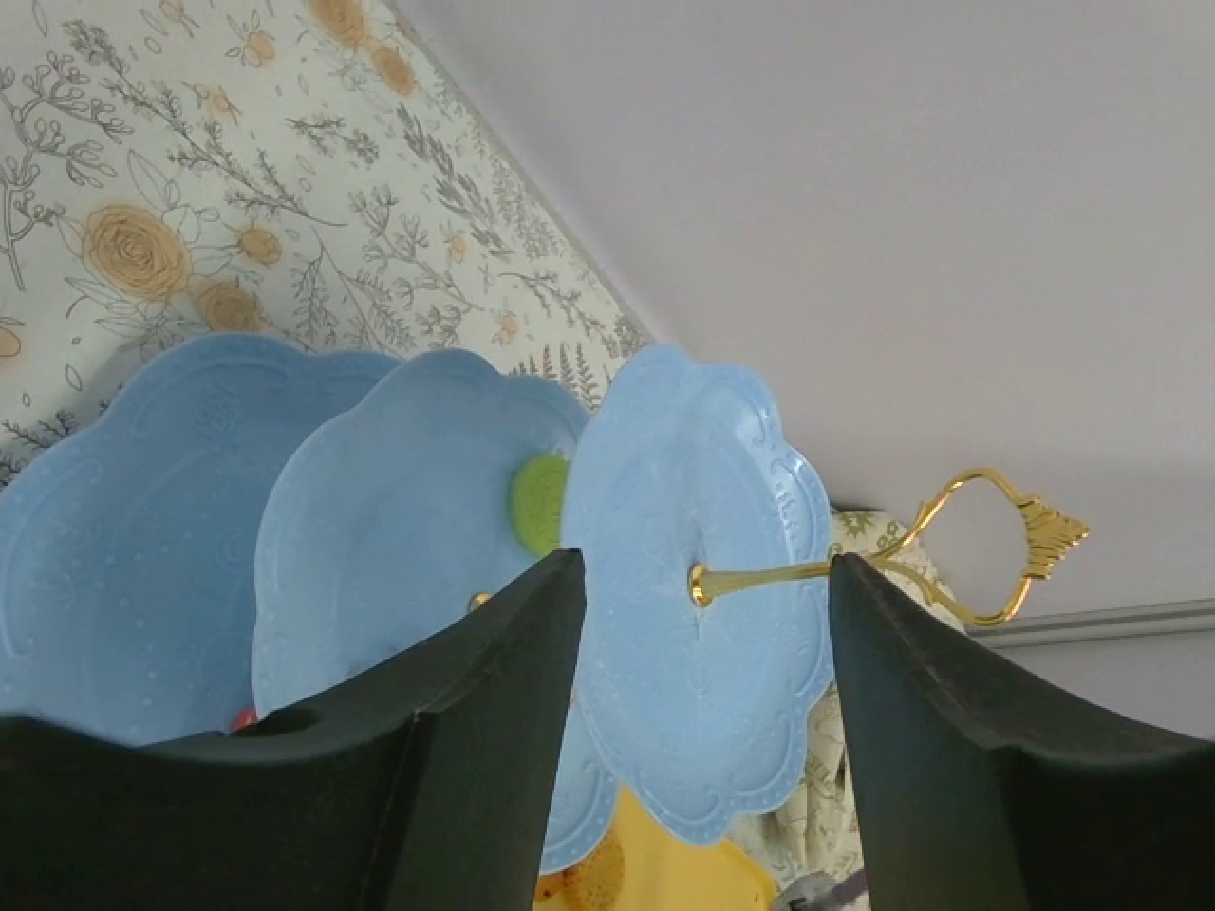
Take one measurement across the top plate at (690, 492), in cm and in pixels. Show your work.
Real size ≈ 14.9 cm
Edges: (693, 362), (699, 843)
Apparent size = √((699 − 693)² + (843 − 362)²) = 481 px
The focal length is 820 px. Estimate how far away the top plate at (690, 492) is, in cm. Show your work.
Depth = focal length × real size ÷ apparent size = 820 × 14.9 ÷ 481 = 25.4 cm
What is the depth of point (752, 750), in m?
0.276
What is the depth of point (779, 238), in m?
0.606
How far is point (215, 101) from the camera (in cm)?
37.3
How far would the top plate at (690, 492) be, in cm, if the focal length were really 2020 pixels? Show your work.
Depth = focal length × real size ÷ apparent size = 2020 × 14.9 ÷ 481 = 62.6 cm
